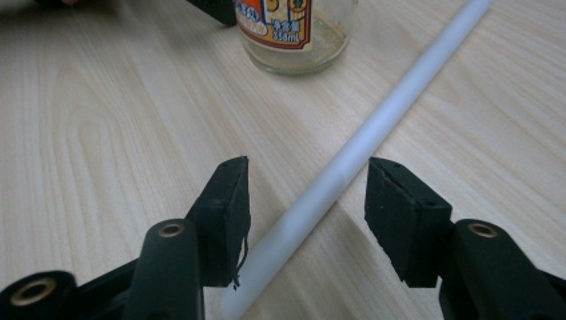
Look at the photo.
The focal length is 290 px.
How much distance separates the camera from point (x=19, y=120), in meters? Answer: 0.150 m from the camera.
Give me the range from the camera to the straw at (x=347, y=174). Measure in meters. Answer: That's 0.125 m.
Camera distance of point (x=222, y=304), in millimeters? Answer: Its depth is about 103 mm.
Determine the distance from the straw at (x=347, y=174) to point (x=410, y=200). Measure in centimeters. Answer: Best guess: 5.5 cm.
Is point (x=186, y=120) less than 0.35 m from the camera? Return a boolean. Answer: true
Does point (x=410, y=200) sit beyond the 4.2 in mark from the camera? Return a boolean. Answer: false
